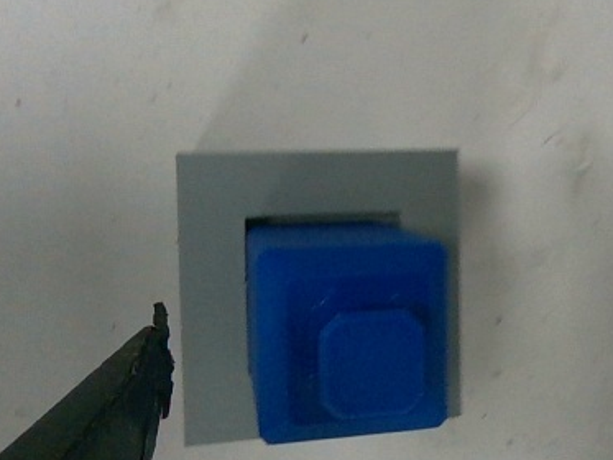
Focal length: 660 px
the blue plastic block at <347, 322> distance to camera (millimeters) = 134
